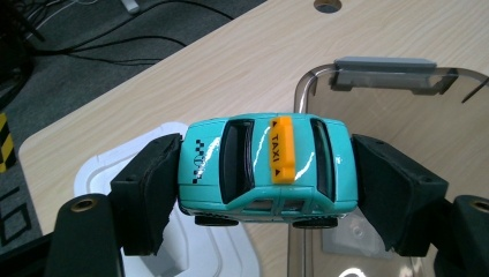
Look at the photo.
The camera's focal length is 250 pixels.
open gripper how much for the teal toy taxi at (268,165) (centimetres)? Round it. 4 cm
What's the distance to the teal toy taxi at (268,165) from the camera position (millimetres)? 81 mm
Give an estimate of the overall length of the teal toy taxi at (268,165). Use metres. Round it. 0.06 m
